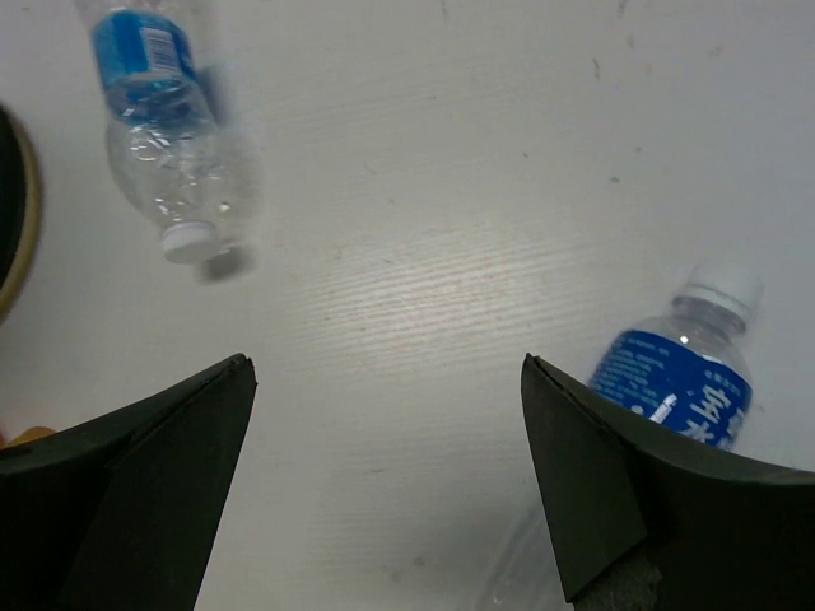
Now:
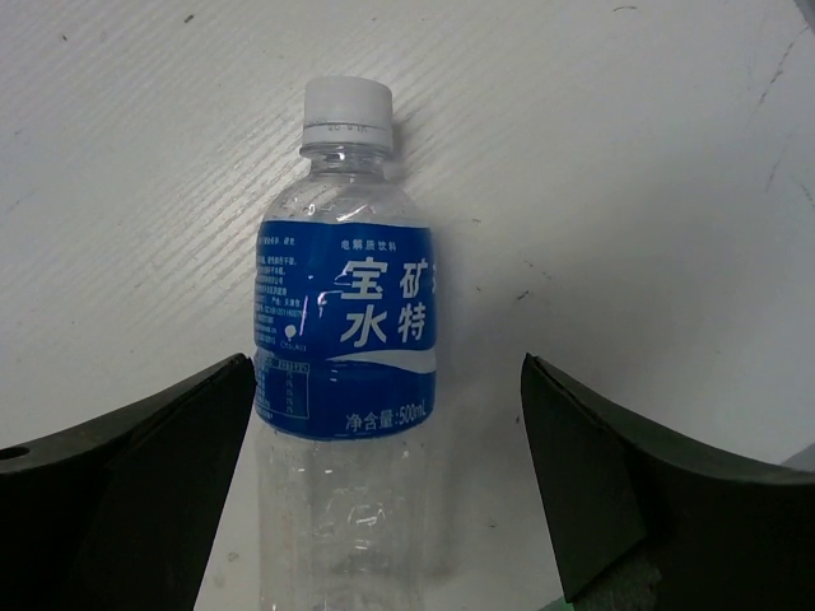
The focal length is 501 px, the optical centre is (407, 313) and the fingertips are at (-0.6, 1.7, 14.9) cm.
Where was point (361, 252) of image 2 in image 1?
[717, 384]
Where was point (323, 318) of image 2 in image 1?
[669, 414]
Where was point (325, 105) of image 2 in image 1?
[719, 278]
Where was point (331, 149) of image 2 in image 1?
[710, 308]
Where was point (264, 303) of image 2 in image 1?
[617, 382]
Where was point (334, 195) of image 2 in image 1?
[701, 337]
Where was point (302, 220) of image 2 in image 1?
[678, 343]
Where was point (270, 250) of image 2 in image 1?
[642, 350]
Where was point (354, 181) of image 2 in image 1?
[715, 335]
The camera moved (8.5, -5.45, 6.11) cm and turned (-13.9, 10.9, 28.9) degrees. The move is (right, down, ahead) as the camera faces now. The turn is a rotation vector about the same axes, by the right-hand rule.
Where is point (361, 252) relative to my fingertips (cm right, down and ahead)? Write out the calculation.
In image 1: (717, 384)
Lens distortion: small
With the camera's turn undone = (717, 384) rotated by (13.9, -10.9, -28.9) degrees = (575, 139)
Shift in x = 575 - 361 = 214 px
Pixels from centre = 575 - 407 = 168 px
Depth = (focal length * move right - pixels from centre * move ahead) / shift = (501 * 8.5 - 168 * 6.11) / 214 = (4258.5 - 1026.48) / 214 = 3232.02 / 214 = 15.1 cm
Right of the camera = (x - centre x) * depth / focal length = (361 - 407) * 15.1 / 501 = -1.4 cm
Down from the camera = (y - centre y) * depth / focal length = (252 - 313) * 15.1 / 501 = -1.8 cm
Offset = (right, down, depth) - fingertips = (-1.4, -1.8, 15.1) - (-0.6, 1.7, 14.9) = (-0.8, -3.5, 0.2) cm
Between the fingers? no
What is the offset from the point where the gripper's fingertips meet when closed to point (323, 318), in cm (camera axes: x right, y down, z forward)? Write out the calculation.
In image 1: (669, 414)
Lens distortion: small
With the camera's turn undone = (669, 414) rotated by (13.9, -10.9, -28.9) degrees = (548, 186)
Shift in x = 548 - 323 = 225 px
Pixels from centre = 548 - 407 = 141 px
Depth = (focal length * move right - pixels from centre * move ahead) / shift = (501 * 8.5 - 141 * 6.11) / 225 = (4258.5 - 861.51) / 225 = 3396.99 / 225 = 15.1 cm
Right of the camera = (x - centre x) * depth / focal length = (323 - 407) * 15.1 / 501 = -2.5 cm
Down from the camera = (y - centre y) * depth / focal length = (318 - 313) * 15.1 / 501 = 0.2 cm
Offset = (right, down, depth) - fingertips = (-2.5, 0.2, 15.1) - (-0.6, 1.7, 14.9) = (-1.9, -1.5, 0.2) cm
Between the fingers? maybe
